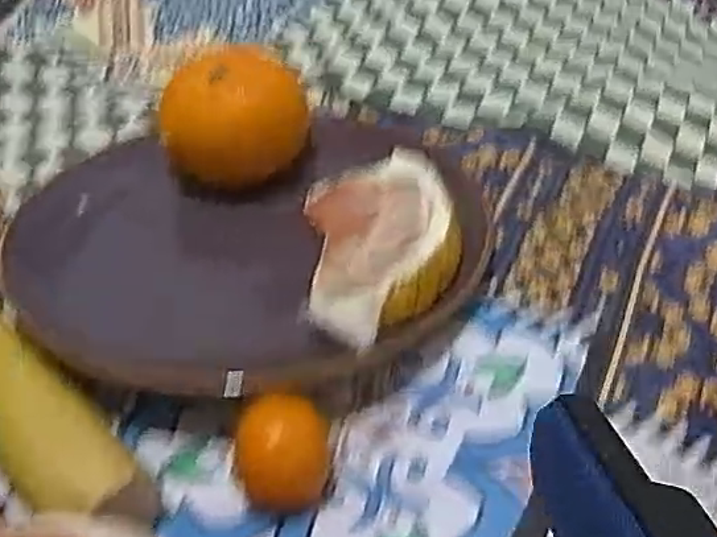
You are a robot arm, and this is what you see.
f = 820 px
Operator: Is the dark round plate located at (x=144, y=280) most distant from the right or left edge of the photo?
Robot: Right.
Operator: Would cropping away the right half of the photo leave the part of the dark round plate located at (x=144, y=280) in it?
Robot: Yes.
